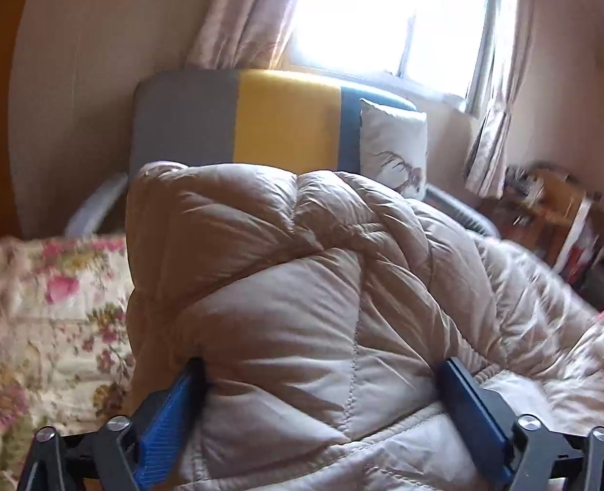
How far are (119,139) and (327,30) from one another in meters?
1.036

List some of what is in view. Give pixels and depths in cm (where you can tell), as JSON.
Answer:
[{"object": "bright window", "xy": [389, 22]}, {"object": "cluttered shelf", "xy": [553, 215], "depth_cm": 142.0}, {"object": "deer-print cushion", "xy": [393, 143], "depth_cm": 98.8}, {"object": "flowered bedspread", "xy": [12, 321]}, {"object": "puffy beige quilted jacket", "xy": [326, 297]}]

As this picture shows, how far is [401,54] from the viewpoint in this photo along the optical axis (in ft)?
4.190

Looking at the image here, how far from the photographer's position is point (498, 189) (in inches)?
57.16

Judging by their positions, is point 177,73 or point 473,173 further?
point 473,173

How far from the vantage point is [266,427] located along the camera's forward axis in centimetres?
6.9

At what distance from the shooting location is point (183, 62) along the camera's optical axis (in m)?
0.962

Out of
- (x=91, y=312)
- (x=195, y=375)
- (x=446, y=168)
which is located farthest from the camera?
(x=446, y=168)

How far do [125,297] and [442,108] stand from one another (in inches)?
68.00

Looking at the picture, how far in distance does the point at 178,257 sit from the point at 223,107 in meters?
0.951

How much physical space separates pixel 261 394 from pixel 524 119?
228.5cm

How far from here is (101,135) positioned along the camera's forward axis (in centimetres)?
97.7

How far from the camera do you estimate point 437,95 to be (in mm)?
1405

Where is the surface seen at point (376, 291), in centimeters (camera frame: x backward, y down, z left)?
(-10.4, 1.6, -2.7)

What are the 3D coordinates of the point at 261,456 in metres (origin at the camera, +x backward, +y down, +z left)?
(-0.065, 0.055, 0.012)

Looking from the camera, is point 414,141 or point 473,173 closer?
point 414,141

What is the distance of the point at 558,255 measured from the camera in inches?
61.44

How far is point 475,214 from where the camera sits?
954 millimetres
